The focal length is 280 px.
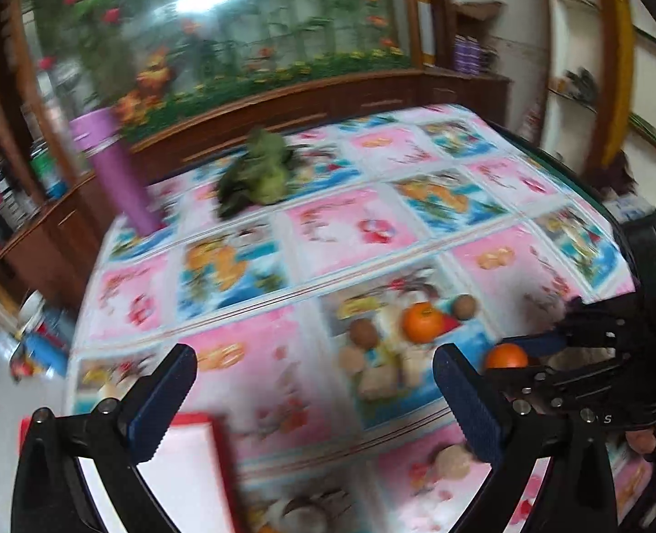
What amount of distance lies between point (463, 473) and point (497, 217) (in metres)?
0.286

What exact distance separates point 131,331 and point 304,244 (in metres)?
0.226

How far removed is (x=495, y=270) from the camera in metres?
0.249

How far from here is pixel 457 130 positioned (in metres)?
0.463

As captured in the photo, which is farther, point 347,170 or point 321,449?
point 347,170

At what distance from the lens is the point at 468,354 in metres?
0.199

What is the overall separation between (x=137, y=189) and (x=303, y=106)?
95.6 centimetres

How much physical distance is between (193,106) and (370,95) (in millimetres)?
805

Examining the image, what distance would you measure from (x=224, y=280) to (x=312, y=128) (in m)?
0.371

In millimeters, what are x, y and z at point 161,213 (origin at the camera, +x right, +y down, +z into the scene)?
(-269, -88, 393)

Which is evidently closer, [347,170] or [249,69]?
[347,170]

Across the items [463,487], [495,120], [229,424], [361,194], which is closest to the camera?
[463,487]

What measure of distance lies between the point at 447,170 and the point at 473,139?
15.4cm

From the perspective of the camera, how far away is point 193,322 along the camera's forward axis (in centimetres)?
25.4

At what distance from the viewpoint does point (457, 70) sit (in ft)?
3.641

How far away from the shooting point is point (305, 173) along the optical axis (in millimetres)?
419

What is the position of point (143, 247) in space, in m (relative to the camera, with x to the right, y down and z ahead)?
(-0.278, -0.029, 0.358)

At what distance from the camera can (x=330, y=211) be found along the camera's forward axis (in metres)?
0.343

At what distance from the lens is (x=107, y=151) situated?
26.9cm

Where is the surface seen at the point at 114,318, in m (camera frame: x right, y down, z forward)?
(-0.262, 0.064, 0.267)

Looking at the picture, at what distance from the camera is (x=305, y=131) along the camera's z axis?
0.504 meters

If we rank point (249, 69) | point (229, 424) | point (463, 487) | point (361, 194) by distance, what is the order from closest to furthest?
1. point (463, 487)
2. point (229, 424)
3. point (361, 194)
4. point (249, 69)

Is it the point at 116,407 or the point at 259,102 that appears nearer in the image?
the point at 116,407
